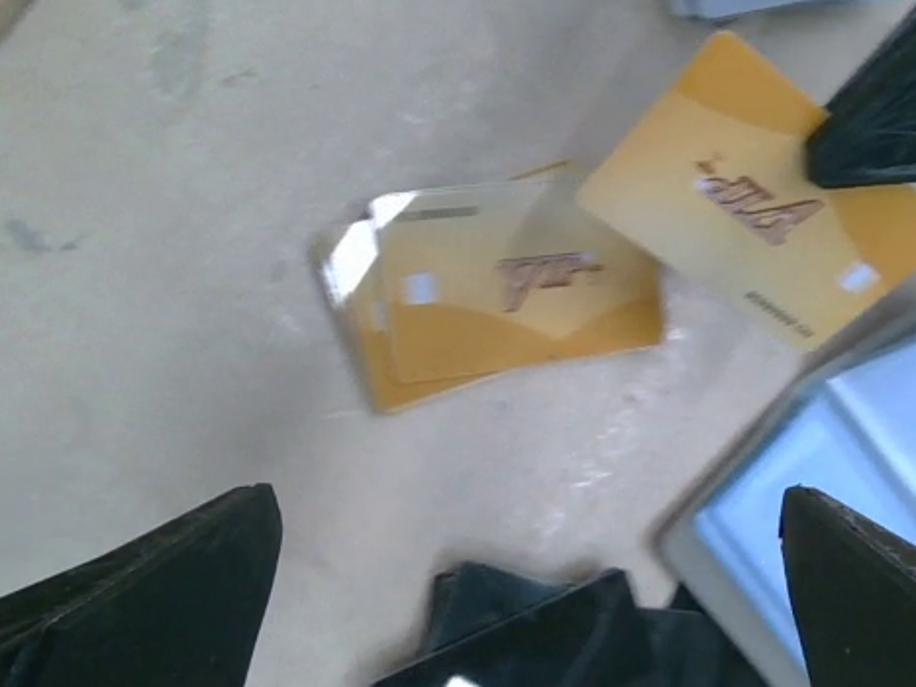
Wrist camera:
Looking at the image, how far left or right of the fingertips is the orange-yellow credit card at (x=518, y=285) (inches)?

Left by 0.3 inches.

How far does the TCP still need to travel forward to reach the level of the orange-yellow credit card at (x=518, y=285)?
1. 17.2 inches
2. 4.2 inches
3. 8.5 inches
4. 35.0 inches

2. 4.2 inches

